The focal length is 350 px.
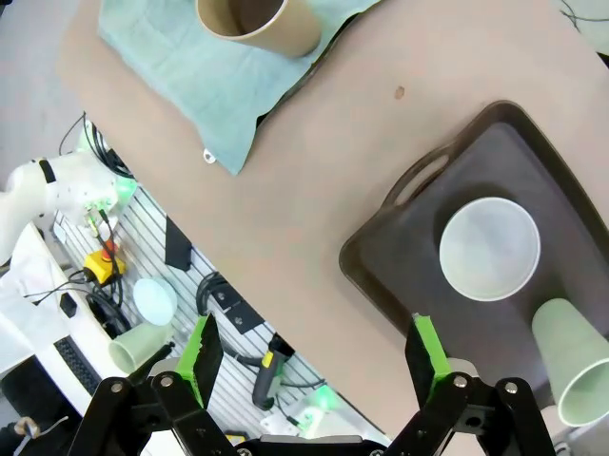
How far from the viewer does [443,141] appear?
0.369 metres

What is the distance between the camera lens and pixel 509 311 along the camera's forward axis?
15.27 inches

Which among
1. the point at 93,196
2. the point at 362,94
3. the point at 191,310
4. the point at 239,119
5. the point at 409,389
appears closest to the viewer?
the point at 362,94

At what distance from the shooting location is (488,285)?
0.357m

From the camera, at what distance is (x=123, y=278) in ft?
2.591

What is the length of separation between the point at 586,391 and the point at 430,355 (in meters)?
0.333

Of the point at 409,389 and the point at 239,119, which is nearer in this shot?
the point at 239,119

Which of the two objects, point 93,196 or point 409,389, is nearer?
point 409,389

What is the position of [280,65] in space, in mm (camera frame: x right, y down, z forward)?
(-35, -212, 392)

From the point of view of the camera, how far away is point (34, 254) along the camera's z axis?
0.807 m

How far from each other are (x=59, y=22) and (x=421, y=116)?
8.130ft

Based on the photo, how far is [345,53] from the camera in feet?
1.225

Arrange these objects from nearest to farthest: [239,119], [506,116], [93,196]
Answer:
[506,116] < [239,119] < [93,196]

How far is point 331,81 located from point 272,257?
247mm

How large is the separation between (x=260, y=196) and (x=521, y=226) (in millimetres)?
326

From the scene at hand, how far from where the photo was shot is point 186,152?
472 mm

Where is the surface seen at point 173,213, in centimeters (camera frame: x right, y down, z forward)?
(-20.8, -3.5, 50.7)

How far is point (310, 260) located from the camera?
1.506 ft

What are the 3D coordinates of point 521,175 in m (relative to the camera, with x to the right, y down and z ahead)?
(0.248, -0.071, 0.345)

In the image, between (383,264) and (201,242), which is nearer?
(383,264)

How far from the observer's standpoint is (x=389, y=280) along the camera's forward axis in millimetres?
429

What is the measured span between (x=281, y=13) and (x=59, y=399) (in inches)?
69.73

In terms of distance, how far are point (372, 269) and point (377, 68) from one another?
247 millimetres
